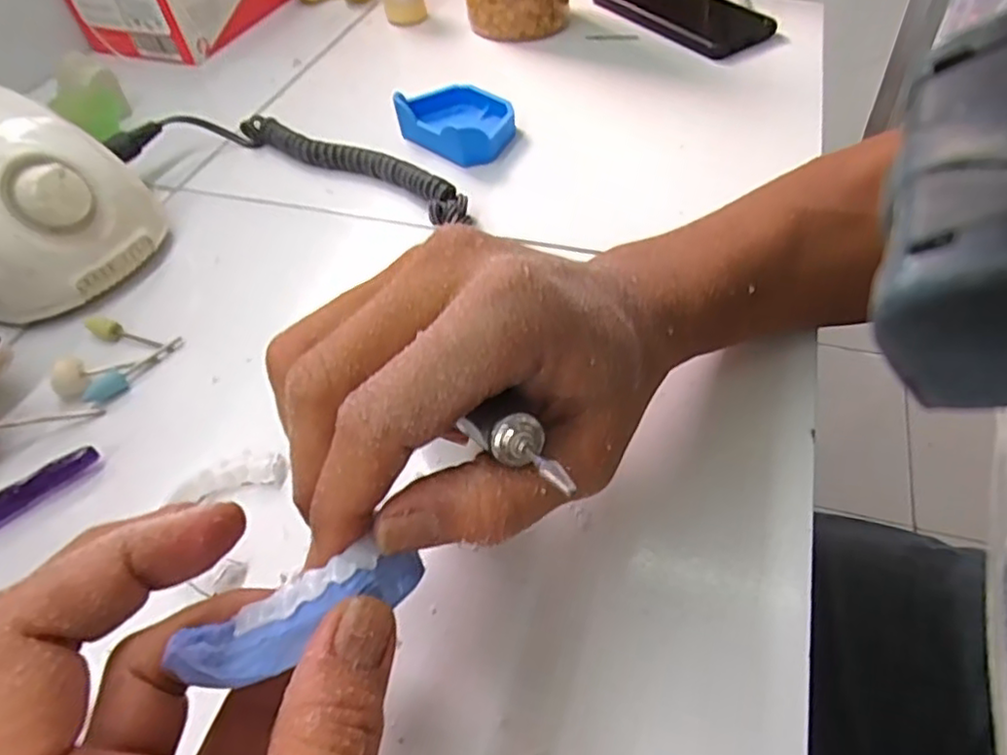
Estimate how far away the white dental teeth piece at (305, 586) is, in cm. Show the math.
Endpoints: (235, 629), (376, 546)
Physical size ≈ 4.3 cm
Size in pixels = sqrt((376 - 235)^2 + (629 - 546)^2) = 164 px
Focal length ≈ 650 px
Distance = focal length * physical size / size in pixels = 650 * 4.3 / 164 = 17.0 cm
